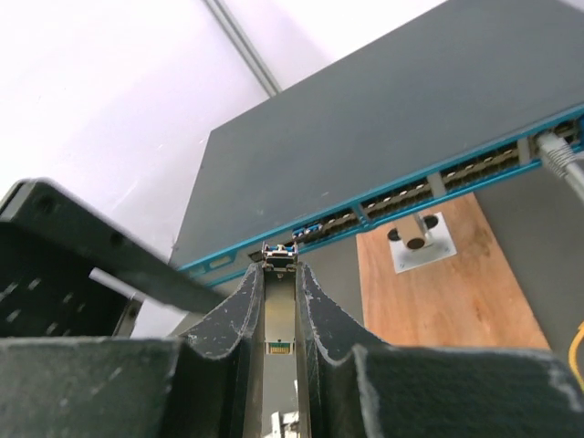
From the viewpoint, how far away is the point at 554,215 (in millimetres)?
515

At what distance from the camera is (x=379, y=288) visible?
0.59 meters

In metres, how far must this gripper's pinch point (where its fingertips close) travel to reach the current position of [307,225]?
0.17

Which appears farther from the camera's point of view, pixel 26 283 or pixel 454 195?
pixel 454 195

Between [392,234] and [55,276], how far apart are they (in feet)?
1.76

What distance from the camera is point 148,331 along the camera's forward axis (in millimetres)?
896

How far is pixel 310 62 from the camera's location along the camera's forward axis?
802 millimetres

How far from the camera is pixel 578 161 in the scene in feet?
0.77

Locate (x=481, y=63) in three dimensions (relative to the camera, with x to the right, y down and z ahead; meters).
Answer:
(0.176, -0.147, 0.329)

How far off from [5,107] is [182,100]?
1.104ft

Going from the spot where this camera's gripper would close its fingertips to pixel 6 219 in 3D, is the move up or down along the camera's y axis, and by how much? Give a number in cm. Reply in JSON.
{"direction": "up", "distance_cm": 2.1}

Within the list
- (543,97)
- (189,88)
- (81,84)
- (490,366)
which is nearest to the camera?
(490,366)

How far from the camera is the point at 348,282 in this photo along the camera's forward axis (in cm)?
64.6

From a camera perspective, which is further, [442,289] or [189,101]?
[189,101]

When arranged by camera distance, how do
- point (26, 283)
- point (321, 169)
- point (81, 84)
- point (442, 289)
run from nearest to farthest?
point (26, 283) < point (321, 169) < point (442, 289) < point (81, 84)

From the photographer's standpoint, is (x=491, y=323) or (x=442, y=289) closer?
(x=491, y=323)

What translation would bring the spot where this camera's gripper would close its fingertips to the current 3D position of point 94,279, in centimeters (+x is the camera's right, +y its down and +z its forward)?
(-9.8, 1.0, 3.4)

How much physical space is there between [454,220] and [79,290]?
1.859ft

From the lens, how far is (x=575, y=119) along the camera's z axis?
0.813 ft

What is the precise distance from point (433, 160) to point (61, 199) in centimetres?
24.8

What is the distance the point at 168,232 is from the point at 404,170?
71.7cm

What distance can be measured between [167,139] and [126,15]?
26.2cm

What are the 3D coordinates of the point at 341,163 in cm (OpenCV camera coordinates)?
(4.7, -5.6, 34.2)

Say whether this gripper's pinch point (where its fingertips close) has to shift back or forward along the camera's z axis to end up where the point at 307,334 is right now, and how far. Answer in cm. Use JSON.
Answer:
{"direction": "back", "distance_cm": 6.8}

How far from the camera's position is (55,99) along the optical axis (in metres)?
0.70

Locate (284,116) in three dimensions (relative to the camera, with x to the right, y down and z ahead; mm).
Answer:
(-10, -141, 477)

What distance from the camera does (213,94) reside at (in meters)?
0.88
